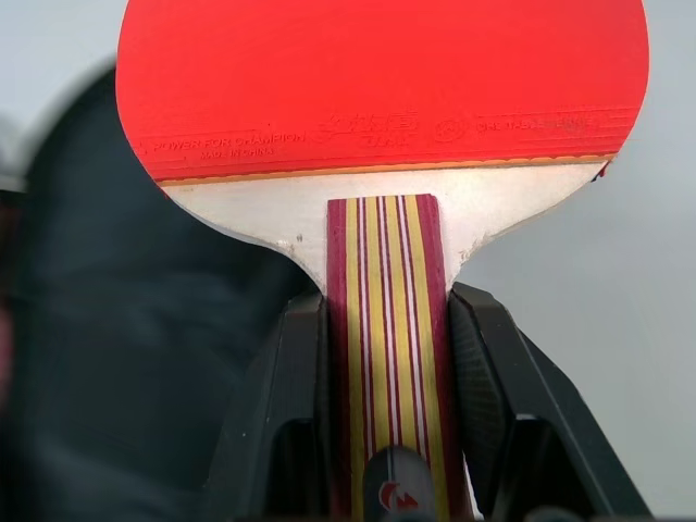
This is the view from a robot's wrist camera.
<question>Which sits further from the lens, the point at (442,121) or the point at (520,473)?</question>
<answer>the point at (442,121)</answer>
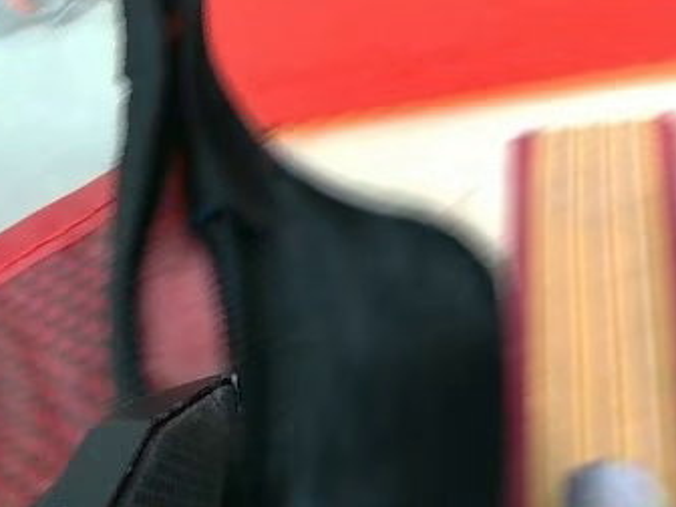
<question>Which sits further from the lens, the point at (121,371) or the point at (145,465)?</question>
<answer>the point at (121,371)</answer>
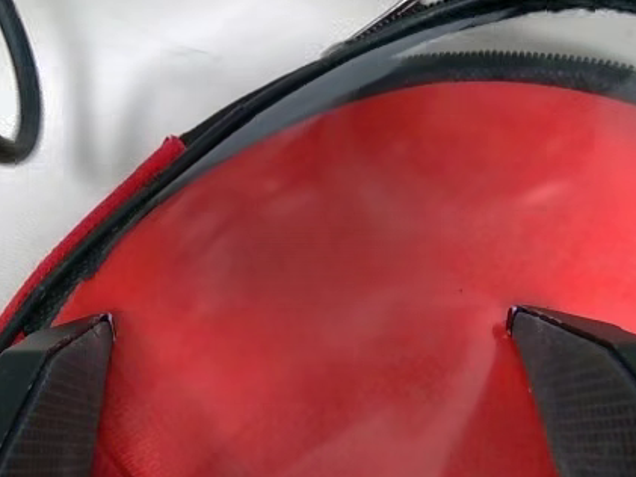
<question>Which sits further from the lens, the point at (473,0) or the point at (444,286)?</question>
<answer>the point at (473,0)</answer>
